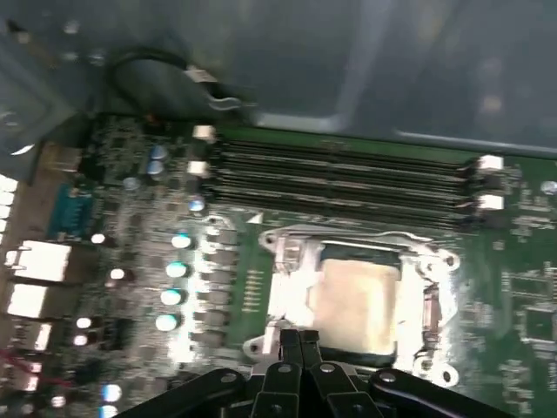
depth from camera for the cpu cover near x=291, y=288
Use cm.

17.3

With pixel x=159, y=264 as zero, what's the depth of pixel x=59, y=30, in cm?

-5.2

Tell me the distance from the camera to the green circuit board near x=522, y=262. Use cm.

17.7

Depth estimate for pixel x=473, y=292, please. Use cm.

17.4

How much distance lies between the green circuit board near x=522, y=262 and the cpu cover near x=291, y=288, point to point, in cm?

12.0

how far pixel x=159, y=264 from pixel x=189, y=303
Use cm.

2.7

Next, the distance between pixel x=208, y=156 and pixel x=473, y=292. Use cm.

15.3

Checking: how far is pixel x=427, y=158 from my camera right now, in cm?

18.8

